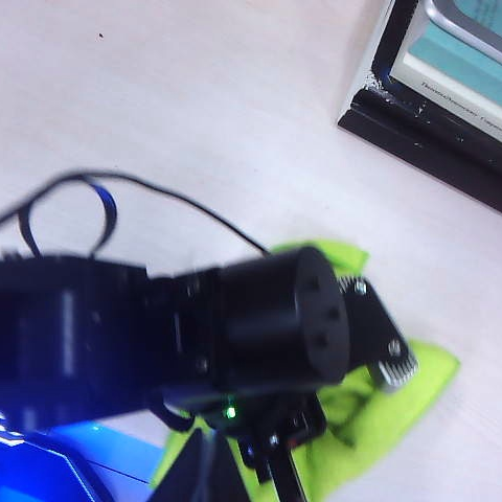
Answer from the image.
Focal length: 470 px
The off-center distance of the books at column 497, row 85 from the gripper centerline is 210 mm right.
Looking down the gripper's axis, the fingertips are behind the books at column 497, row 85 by 361 mm.
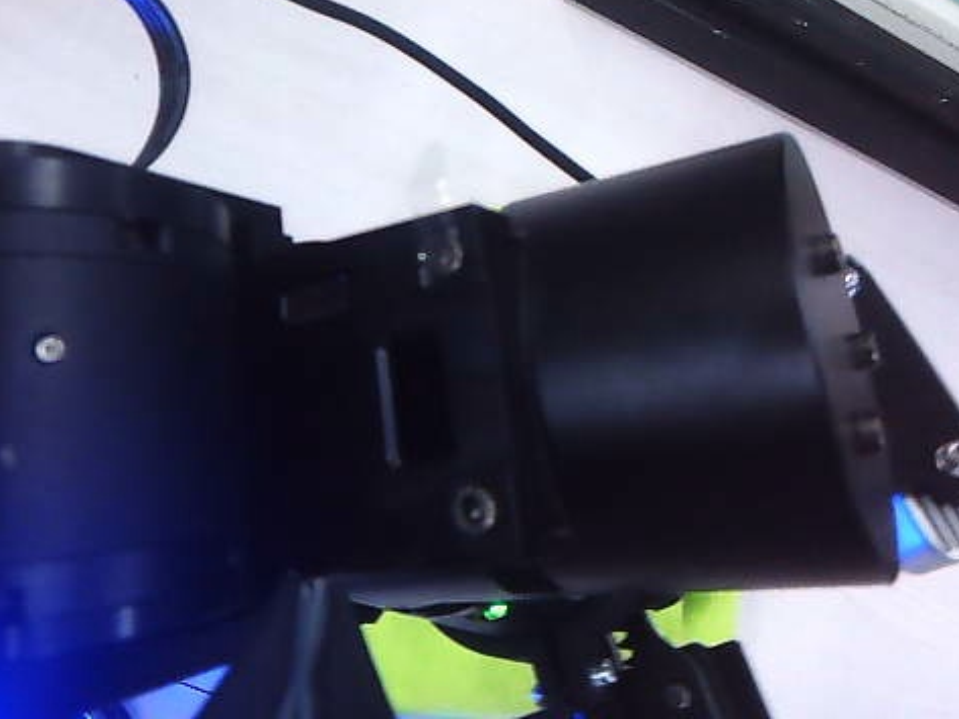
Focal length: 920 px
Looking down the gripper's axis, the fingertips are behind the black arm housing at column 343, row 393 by 27 mm.
